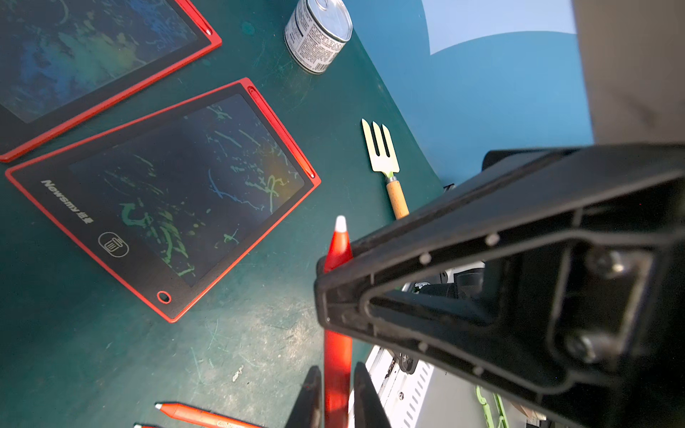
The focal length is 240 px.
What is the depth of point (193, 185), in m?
0.225
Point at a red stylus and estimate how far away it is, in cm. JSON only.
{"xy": [338, 252], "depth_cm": 7.9}
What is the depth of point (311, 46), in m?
0.307
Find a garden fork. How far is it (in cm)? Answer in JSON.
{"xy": [381, 148], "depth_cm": 40.8}
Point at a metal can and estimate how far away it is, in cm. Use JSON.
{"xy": [319, 34], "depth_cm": 29.4}
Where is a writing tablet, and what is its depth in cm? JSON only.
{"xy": [167, 200], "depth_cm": 21.0}
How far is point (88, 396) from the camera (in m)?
0.162
